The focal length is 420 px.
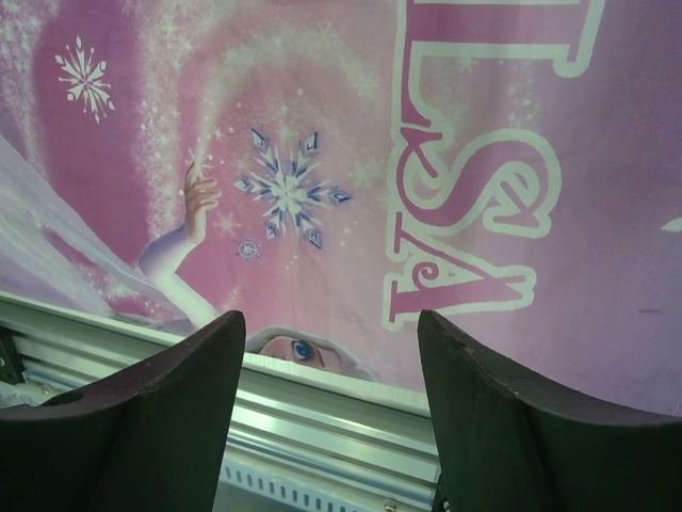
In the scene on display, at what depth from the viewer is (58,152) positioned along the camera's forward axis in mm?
264

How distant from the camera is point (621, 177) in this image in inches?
6.75

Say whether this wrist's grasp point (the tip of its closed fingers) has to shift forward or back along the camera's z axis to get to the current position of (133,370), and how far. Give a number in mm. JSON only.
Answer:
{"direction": "back", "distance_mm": 58}

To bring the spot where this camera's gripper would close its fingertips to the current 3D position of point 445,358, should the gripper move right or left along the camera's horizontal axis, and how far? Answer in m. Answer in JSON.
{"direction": "right", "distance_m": 0.032}

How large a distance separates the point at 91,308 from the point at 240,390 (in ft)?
0.44

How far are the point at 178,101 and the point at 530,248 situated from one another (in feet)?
0.63

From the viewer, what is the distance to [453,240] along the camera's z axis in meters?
0.21

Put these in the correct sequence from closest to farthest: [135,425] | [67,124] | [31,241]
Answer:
[135,425]
[67,124]
[31,241]

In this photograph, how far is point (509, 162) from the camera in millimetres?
183

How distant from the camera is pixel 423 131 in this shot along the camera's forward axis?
18.7 centimetres

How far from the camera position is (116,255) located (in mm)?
291

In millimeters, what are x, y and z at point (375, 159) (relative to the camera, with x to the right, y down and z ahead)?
(17, -48, 200)

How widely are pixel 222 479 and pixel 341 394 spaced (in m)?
0.19

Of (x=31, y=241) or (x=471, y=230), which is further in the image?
(x=31, y=241)

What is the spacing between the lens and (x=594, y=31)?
5.99 inches

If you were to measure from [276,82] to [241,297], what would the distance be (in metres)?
0.14

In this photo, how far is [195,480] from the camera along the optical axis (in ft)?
0.32

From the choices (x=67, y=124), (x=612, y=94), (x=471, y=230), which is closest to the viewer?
(x=612, y=94)

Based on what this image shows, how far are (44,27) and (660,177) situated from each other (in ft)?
1.02

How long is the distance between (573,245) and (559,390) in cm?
13.3

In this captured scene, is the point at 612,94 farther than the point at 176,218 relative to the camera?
No

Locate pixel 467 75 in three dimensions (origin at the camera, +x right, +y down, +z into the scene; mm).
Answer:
(52, -76, 171)

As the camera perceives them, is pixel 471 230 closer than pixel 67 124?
Yes

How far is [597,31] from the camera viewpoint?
0.498ft

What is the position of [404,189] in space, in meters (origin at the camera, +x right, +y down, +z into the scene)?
(0.031, -0.034, 0.204)

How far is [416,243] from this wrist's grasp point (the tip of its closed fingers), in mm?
84

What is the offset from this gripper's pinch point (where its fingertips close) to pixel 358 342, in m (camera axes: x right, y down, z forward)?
(0.015, 0.031, 0.108)
